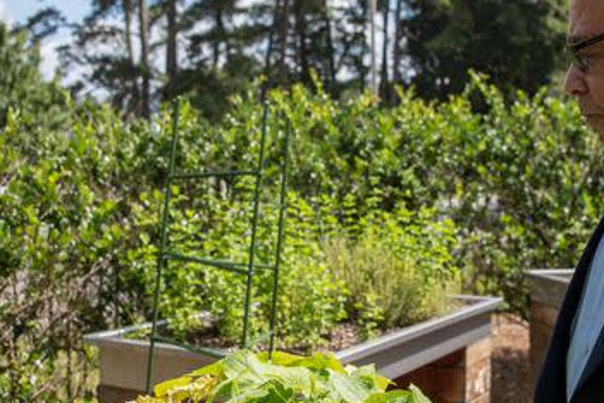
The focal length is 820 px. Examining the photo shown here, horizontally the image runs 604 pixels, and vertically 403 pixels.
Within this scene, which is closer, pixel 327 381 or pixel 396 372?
pixel 327 381

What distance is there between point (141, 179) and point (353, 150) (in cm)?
184

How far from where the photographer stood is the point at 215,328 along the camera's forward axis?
12.8 ft

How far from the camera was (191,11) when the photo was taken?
28.6 m

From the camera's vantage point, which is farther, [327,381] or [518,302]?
[518,302]

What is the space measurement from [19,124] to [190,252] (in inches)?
38.7

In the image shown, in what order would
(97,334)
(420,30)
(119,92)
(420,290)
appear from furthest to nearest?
1. (420,30)
2. (119,92)
3. (420,290)
4. (97,334)

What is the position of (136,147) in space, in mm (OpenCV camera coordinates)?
(-921, -302, 4737)

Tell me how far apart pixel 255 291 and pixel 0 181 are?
3.83 ft

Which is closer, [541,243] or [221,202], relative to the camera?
[221,202]

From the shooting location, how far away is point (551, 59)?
3273cm

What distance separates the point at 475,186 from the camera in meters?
6.13

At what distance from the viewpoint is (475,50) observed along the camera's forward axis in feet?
109

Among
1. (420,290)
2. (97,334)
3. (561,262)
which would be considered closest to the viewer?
(97,334)

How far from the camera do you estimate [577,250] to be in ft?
19.7

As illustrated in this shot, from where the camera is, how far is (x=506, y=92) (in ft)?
108

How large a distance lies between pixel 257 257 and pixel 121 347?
768 millimetres

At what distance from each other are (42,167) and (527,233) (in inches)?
143

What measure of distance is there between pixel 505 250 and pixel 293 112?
1887mm

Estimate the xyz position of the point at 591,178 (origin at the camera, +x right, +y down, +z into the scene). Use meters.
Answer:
(2.24, -0.18, 6.21)

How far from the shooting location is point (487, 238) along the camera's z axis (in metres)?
6.09

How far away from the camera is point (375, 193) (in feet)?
18.5

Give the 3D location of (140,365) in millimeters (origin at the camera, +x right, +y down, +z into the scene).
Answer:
(-641, 660, 3328)
